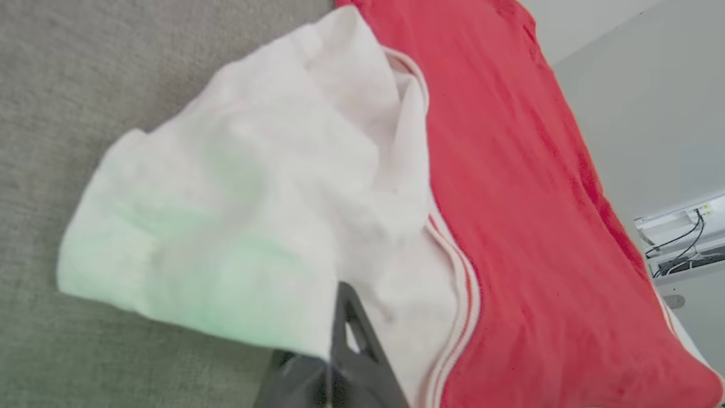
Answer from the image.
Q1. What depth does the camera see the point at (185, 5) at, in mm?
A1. 154 mm

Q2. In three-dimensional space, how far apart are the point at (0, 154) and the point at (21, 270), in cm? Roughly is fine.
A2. 3 cm

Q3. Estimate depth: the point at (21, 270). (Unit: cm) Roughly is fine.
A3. 10 cm

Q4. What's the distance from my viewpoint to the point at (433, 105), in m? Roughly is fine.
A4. 0.23 m

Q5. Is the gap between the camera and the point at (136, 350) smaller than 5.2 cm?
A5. no

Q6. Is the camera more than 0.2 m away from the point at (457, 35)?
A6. yes

